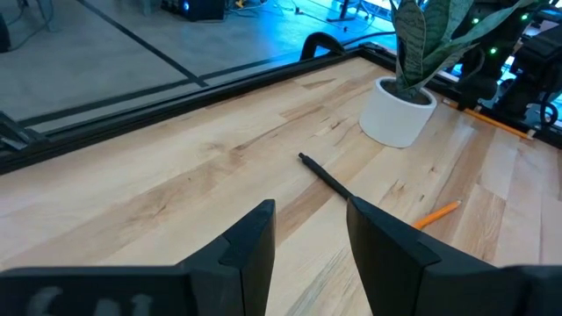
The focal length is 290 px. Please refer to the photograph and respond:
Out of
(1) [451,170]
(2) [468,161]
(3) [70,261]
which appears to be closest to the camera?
(3) [70,261]

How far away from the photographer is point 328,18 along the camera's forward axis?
4643mm

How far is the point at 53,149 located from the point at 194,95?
18.5cm

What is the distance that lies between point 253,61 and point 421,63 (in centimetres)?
261.6

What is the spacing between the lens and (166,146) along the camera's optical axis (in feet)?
1.121

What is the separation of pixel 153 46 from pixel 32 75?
0.979 metres

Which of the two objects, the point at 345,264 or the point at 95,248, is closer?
the point at 95,248

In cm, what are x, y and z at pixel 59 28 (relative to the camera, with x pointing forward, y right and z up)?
(245.5, -195.8, 115.7)

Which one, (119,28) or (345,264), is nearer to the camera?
(345,264)

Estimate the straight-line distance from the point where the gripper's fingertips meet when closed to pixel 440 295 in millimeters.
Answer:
60

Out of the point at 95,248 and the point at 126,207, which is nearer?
the point at 95,248

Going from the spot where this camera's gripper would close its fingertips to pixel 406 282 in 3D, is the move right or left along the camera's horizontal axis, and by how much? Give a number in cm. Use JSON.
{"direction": "right", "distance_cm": 1.8}

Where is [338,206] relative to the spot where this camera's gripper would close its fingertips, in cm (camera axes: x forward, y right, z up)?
(21.7, 5.2, -3.3)

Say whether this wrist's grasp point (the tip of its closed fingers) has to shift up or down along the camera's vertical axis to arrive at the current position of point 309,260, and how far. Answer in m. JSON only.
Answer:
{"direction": "down", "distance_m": 0.074}

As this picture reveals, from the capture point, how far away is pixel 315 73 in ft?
2.002

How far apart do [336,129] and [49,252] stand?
37.4 centimetres

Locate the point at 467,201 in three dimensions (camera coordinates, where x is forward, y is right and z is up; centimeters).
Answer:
(38.3, 24.9, -5.5)

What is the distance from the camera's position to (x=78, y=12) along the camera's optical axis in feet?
9.117

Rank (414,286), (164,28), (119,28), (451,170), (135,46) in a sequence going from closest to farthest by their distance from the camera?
(414,286) → (451,170) → (135,46) → (119,28) → (164,28)

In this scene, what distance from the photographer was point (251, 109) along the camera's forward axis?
0.445m

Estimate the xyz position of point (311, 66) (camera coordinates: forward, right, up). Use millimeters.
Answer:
(608, 59, 203)

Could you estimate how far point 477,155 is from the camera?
1.590 feet

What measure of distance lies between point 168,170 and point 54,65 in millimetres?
2377

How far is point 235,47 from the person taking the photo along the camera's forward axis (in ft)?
9.711

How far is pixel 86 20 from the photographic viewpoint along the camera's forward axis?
8.854 feet

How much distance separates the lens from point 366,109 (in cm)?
45.7

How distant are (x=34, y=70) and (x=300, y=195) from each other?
242.8 cm
